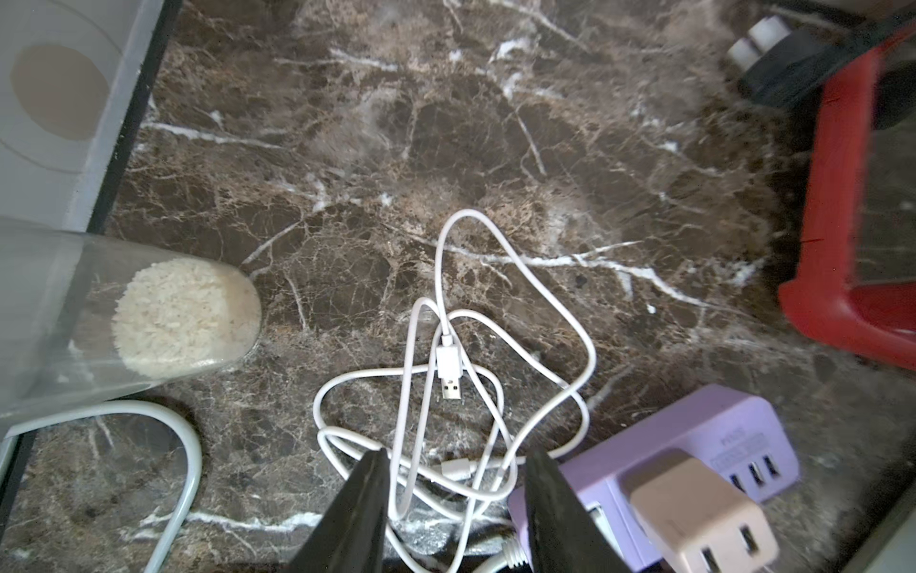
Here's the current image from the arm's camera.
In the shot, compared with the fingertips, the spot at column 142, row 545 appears lower.
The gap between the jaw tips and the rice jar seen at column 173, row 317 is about 5.6in.
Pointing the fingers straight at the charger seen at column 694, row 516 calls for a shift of 4.1in right and 2.2in down.
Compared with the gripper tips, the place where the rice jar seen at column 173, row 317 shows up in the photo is higher.
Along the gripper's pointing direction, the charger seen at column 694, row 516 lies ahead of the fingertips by 0.7in.
